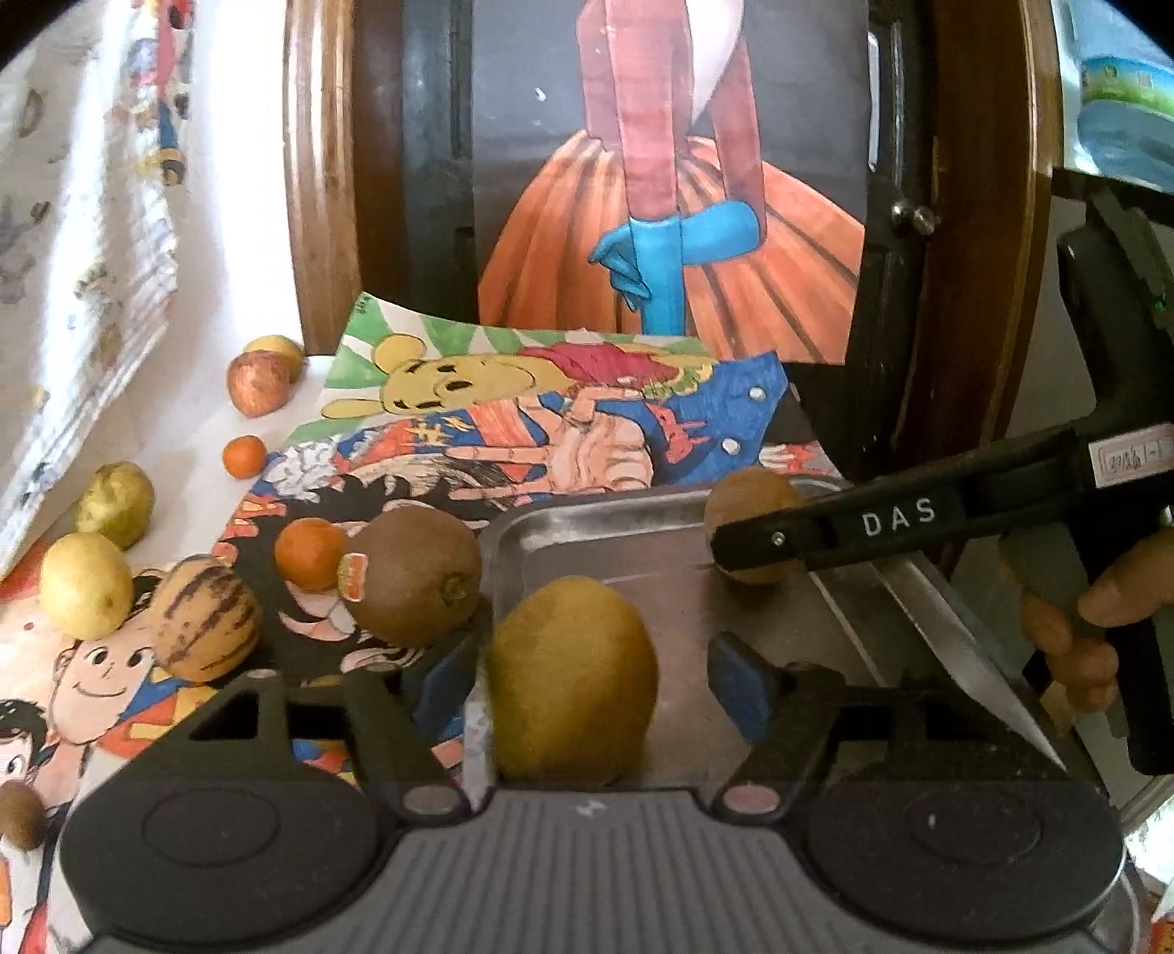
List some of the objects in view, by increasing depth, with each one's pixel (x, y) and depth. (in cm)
- pale yellow fruit: [572, 670]; 13.9 cm
- striped pepino melon: [205, 621]; 16.2 cm
- brown round fruit: [411, 577]; 18.3 cm
- metal tray: [880, 623]; 20.9 cm
- brown round fruit: [309, 552]; 22.3 cm
- brown round fruit: [243, 457]; 32.0 cm
- pale yellow fruit: [294, 355]; 47.3 cm

